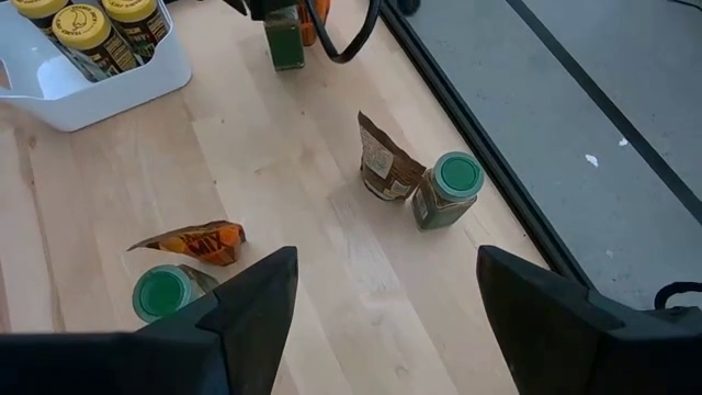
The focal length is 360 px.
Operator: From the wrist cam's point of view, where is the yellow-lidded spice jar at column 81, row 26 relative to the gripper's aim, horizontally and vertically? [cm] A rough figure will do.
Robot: 28 left, then 9 up
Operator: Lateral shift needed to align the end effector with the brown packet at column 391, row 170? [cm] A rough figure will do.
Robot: 3 right
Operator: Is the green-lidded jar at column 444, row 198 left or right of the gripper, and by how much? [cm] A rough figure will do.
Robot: 7 right
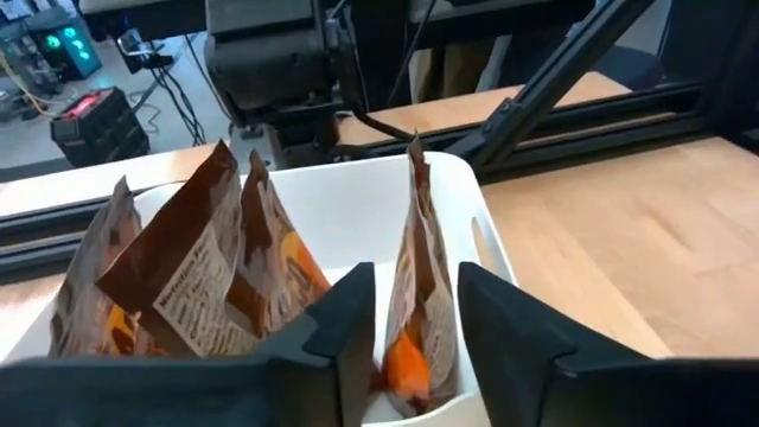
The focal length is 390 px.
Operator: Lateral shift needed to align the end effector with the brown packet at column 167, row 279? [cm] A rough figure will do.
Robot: 8 left
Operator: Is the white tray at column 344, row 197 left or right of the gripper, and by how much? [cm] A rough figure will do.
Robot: 3 left
